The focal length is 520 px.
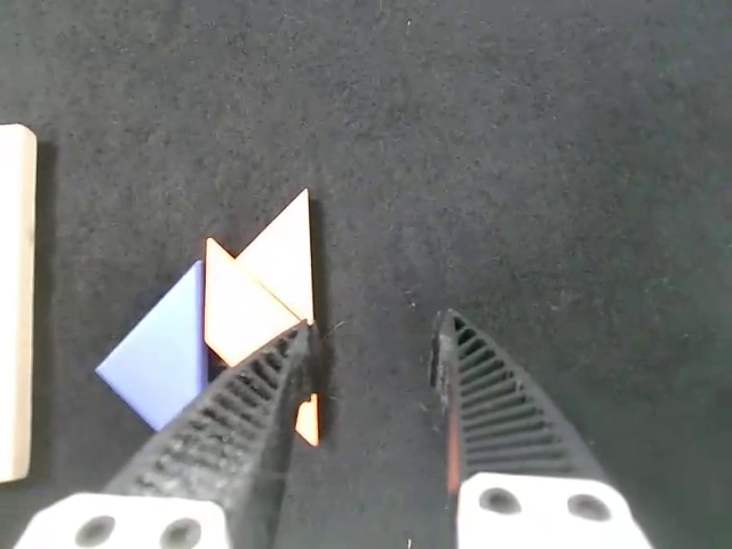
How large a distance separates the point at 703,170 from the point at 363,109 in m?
0.12

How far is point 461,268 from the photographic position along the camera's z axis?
0.18 m

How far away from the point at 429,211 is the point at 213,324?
8.3cm

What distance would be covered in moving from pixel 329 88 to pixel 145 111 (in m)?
0.07

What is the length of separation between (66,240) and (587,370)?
18.3 cm

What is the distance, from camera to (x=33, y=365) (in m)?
0.17

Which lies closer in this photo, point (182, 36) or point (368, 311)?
point (368, 311)

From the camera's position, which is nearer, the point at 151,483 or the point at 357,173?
the point at 151,483

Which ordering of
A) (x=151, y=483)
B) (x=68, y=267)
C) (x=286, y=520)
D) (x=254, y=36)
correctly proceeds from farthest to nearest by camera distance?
1. (x=254, y=36)
2. (x=68, y=267)
3. (x=286, y=520)
4. (x=151, y=483)

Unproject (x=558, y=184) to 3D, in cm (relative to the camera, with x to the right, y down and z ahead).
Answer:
(7.1, -2.9, 18.5)

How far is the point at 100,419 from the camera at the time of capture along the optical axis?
169 mm

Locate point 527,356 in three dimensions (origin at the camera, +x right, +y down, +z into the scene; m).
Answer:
(0.055, 0.029, 0.172)

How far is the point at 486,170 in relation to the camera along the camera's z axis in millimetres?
187

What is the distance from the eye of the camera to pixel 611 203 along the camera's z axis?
183 mm

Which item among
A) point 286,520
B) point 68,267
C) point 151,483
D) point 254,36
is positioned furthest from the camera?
point 254,36

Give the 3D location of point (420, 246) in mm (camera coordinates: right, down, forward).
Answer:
(21, -7, 181)

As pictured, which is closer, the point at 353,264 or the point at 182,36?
the point at 353,264

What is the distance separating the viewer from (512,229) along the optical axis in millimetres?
182

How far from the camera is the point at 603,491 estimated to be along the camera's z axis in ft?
0.25

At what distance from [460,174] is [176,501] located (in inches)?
5.65

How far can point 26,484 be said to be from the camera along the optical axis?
6.50 inches

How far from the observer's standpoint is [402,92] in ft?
0.64

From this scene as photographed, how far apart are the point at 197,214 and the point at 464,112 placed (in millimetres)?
105
